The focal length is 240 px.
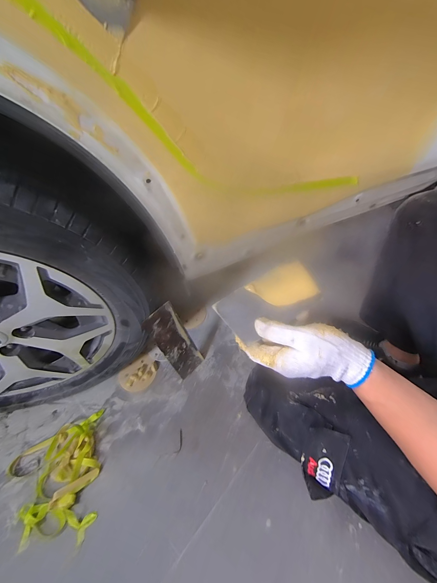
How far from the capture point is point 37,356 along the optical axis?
578mm

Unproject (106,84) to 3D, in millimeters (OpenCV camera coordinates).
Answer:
(-115, -213, 245)

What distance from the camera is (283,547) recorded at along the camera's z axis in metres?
0.509

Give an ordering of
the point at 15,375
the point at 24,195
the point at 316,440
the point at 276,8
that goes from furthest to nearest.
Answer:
1. the point at 15,375
2. the point at 316,440
3. the point at 24,195
4. the point at 276,8

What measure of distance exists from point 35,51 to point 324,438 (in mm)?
569

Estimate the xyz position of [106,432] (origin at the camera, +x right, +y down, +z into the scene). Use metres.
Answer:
(-0.300, 0.378, 0.645)

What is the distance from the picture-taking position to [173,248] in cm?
46.7

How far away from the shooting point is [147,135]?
11.54 inches

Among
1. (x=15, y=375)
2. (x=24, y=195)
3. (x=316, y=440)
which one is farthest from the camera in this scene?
(x=15, y=375)

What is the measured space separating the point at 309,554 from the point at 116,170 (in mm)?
797

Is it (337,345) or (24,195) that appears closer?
(337,345)

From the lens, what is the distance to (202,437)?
25.23 inches

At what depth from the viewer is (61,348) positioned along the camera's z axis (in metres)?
0.562

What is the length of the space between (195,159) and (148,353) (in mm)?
633

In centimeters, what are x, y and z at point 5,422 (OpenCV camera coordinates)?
(-59.3, 36.6, 66.8)

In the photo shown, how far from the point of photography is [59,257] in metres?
0.385

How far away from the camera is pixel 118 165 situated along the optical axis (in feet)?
1.029

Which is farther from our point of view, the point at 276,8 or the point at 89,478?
the point at 89,478

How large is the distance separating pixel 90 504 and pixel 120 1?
0.849 m

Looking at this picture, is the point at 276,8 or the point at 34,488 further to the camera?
the point at 34,488

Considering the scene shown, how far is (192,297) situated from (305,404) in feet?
1.848

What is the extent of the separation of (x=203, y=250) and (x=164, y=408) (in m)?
0.466

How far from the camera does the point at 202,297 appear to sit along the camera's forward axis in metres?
0.899
